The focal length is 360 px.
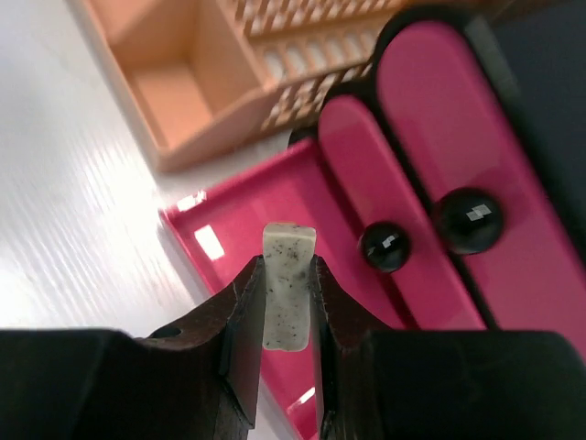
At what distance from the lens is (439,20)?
144mm

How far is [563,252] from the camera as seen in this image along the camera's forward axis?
138mm

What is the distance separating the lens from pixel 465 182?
0.527ft

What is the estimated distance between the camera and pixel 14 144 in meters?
0.226

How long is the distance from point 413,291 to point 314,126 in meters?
0.133

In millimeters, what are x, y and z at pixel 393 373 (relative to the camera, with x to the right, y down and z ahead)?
(8, 13, 31)

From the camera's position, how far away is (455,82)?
146 millimetres

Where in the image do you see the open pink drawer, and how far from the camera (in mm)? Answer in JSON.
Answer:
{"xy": [243, 206], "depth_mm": 269}

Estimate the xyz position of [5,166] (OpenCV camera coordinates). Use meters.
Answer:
(-0.184, -0.032, 0.222)

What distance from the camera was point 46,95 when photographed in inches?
9.45

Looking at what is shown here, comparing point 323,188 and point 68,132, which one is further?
point 323,188

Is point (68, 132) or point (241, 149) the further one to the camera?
point (241, 149)

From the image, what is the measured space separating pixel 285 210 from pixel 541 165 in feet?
0.582

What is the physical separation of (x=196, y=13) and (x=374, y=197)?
0.167 m

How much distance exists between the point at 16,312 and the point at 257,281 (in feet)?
0.602

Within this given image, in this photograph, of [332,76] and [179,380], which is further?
[332,76]

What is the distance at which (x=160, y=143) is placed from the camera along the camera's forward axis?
259 millimetres

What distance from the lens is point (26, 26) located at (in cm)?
24.5

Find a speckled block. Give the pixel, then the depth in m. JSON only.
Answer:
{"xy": [288, 303], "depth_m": 0.143}
